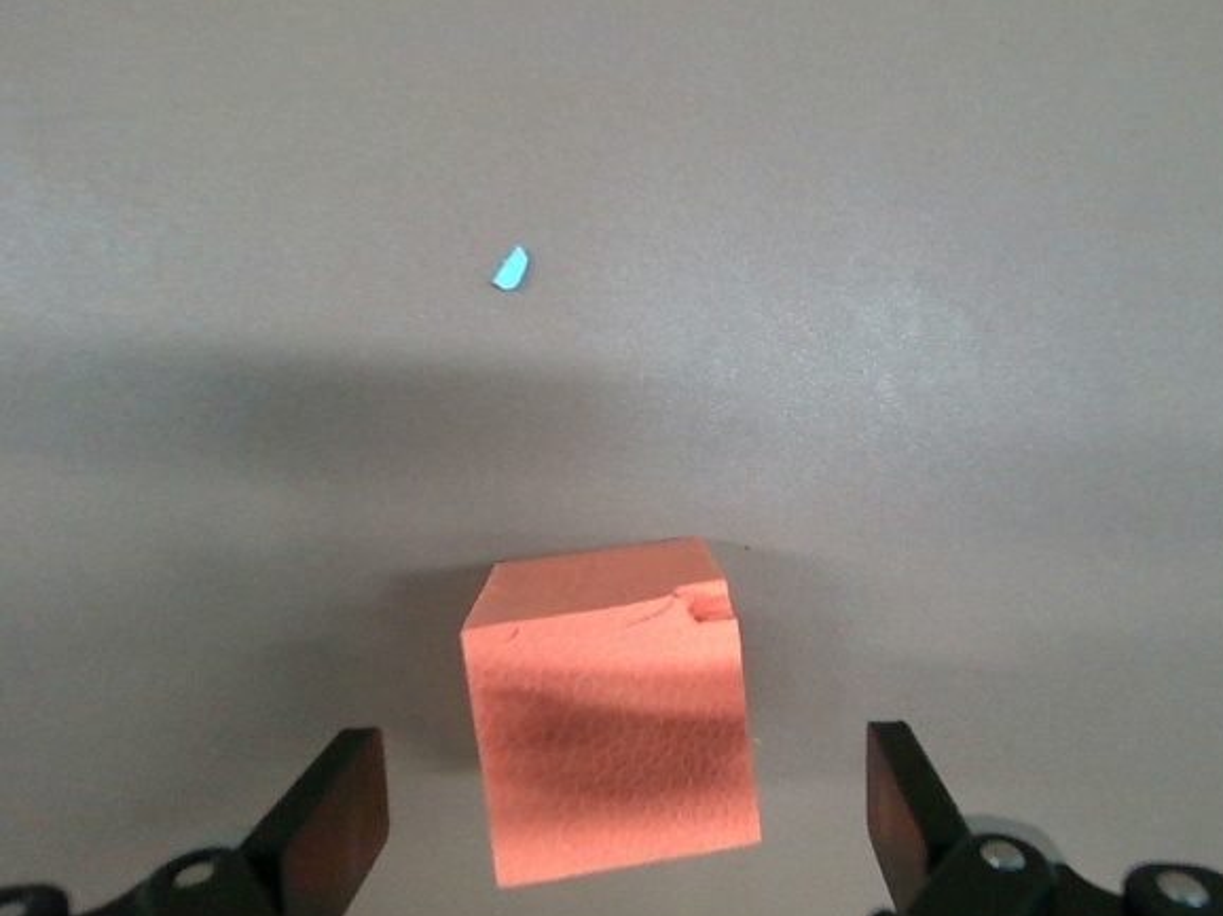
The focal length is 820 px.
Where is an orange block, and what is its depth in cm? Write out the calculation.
Position in the image: (604, 656)
Edge pixels: (476, 729), (744, 689)
Apparent size = sqrt((744 - 476)^2 + (729 - 689)^2) = 271 px
Physical size: about 6.0 cm
Distance from the camera = focal length * physical size / apparent size = 820 * 6.0 / 271 = 18.2 cm
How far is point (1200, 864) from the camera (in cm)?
25.7
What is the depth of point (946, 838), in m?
0.114
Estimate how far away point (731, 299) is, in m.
0.229
